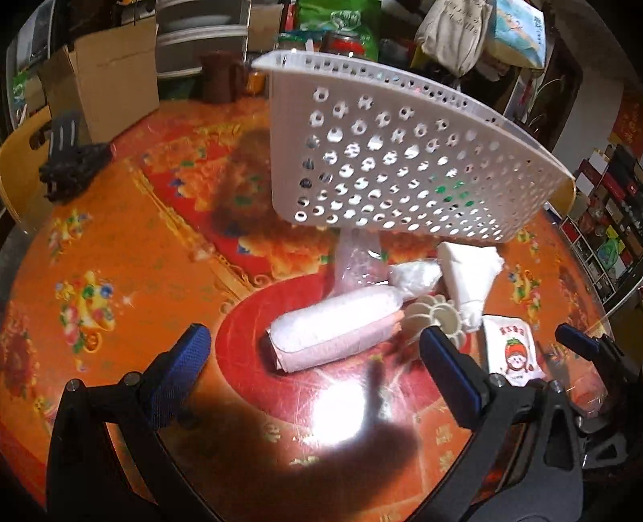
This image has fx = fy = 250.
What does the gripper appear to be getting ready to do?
It seems to be getting ready to pick up one of the small items on the table, perhaps to put it in the basket.
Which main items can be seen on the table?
Perforated basket, white-and-pink roll, ribbed pale object, crumpled white and clear plastic, cartoon packet, cardboard box
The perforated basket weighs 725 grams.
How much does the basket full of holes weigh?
The basket weighs 725 grams.
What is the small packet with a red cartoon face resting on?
It is resting on the orange flower-patterned table.
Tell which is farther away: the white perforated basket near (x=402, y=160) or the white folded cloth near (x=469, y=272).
The white folded cloth.
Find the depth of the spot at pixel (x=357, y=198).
17 centimeters.
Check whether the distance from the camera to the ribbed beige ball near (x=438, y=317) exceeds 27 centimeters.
No.
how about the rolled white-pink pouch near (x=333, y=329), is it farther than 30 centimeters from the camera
No.
